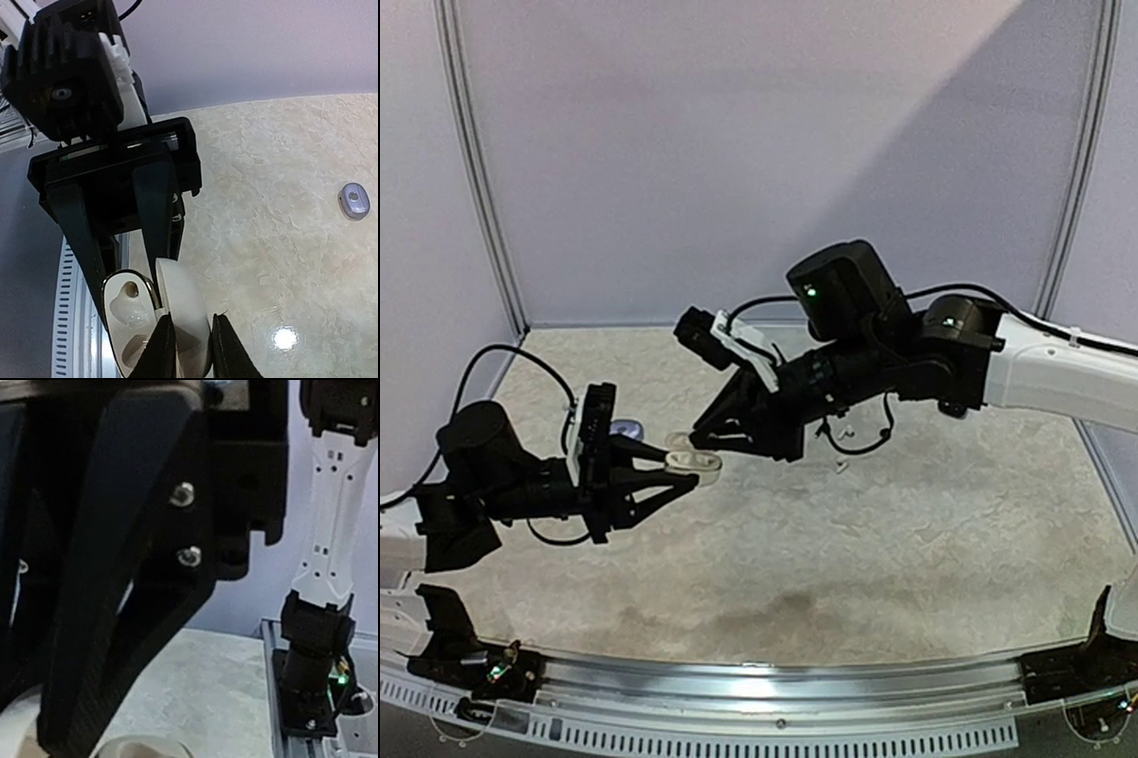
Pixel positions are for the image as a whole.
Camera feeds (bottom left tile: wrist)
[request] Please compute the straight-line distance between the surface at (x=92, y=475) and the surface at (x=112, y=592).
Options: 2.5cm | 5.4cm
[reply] 2.5cm
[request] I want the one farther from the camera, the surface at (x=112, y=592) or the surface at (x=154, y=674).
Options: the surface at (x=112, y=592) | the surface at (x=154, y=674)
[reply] the surface at (x=154, y=674)
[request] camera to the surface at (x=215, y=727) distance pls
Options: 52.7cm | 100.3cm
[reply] 52.7cm
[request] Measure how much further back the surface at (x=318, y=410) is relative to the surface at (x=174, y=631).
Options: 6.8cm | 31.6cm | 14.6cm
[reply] 31.6cm
